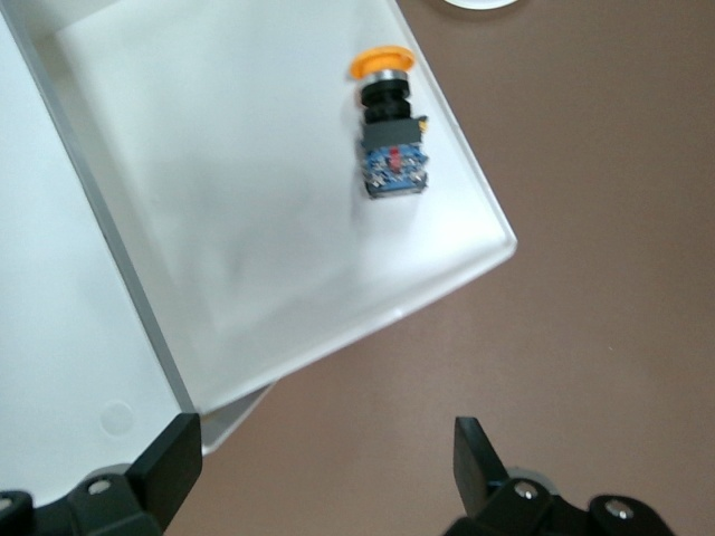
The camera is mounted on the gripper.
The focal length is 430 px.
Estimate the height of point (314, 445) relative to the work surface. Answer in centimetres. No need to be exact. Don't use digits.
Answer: Zero centimetres
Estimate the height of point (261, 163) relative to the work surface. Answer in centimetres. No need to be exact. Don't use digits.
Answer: Twenty-one centimetres
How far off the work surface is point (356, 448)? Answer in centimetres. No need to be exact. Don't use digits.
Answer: Zero centimetres
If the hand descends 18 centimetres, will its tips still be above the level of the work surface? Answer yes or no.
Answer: Yes
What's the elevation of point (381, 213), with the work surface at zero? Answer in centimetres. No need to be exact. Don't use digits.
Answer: Twenty-one centimetres
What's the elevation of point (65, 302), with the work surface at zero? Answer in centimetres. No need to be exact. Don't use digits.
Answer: Twenty-nine centimetres
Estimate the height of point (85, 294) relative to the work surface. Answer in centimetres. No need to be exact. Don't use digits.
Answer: Twenty-nine centimetres
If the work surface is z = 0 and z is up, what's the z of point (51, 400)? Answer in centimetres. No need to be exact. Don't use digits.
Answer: Twenty-nine centimetres
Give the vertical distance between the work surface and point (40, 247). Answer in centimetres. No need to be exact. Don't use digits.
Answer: Twenty-nine centimetres
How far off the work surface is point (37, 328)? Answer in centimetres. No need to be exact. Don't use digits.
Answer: Twenty-nine centimetres
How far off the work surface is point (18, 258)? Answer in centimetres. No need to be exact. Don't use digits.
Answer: Twenty-nine centimetres
